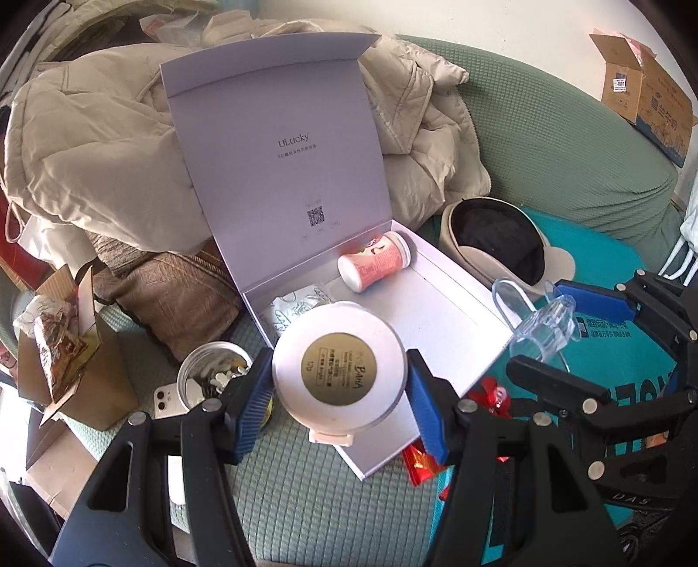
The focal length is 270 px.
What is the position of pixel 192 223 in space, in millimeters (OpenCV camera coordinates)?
(-143, -54, 227)

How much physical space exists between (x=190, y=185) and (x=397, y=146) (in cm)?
26.6

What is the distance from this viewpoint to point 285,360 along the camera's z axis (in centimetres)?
10.2

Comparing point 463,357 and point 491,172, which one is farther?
point 491,172

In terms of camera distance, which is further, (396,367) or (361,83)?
(361,83)

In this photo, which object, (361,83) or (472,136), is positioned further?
(472,136)

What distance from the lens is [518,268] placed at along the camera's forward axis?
293 millimetres

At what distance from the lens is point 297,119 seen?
0.801 feet

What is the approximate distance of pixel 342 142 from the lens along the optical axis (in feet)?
0.92

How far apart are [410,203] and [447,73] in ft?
0.84

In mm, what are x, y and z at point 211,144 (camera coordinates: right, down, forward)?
(-123, -130, 211)

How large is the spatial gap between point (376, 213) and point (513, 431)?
1.016 feet

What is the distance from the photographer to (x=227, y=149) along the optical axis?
221 millimetres

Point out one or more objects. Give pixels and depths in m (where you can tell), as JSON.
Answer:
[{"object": "white phone", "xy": [168, 400], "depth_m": 0.240}, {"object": "green sofa cover", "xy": [567, 144]}, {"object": "cardboard box", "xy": [73, 361]}, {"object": "beige jacket", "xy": [87, 144]}, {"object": "open tin", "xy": [210, 371], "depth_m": 0.222}, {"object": "round white compact", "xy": [338, 365], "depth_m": 0.100}]

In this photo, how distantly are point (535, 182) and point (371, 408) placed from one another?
24.84 inches

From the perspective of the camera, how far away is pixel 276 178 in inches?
10.15

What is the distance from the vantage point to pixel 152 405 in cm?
23.8

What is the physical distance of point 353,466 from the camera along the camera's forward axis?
0.17 metres
